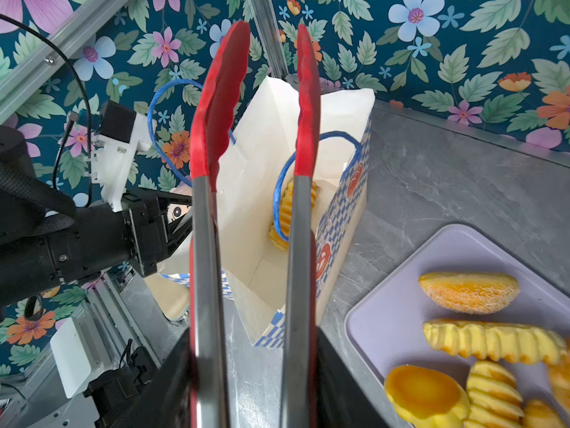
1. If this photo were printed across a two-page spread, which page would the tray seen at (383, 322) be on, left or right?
right
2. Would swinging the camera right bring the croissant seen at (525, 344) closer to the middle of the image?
yes
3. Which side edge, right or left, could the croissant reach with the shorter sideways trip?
right
